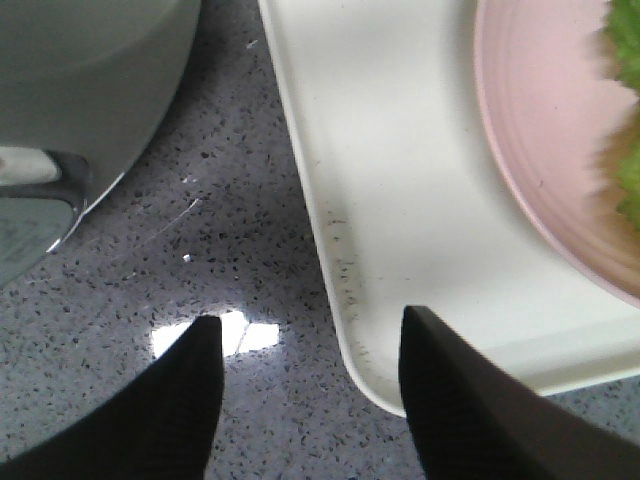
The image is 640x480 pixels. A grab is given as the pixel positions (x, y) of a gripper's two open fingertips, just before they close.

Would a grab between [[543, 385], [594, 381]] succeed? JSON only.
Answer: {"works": false, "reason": "slips"}

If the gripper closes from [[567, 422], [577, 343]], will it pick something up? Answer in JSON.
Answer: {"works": true}

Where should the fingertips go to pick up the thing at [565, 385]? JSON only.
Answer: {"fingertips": [[568, 416], [569, 350]]}

